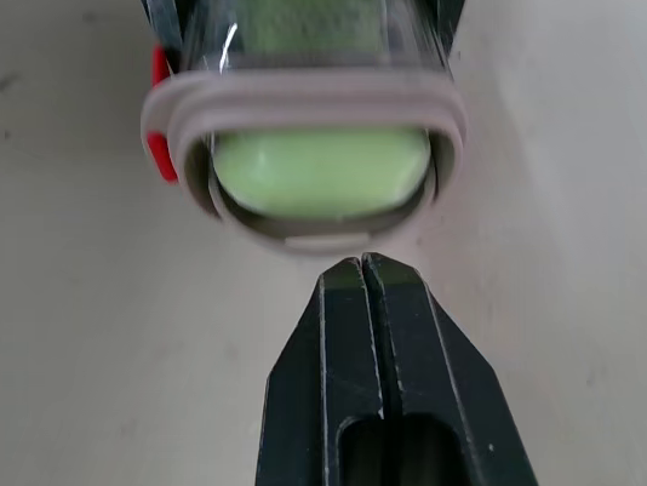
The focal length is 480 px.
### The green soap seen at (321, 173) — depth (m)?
Around 0.092 m.

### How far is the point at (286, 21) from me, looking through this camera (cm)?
The camera is 10.3 cm from the point at (286, 21).

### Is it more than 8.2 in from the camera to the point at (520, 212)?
No.

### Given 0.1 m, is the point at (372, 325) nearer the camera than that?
Yes.

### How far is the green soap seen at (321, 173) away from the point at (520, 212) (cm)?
I'd say 8.8 cm.

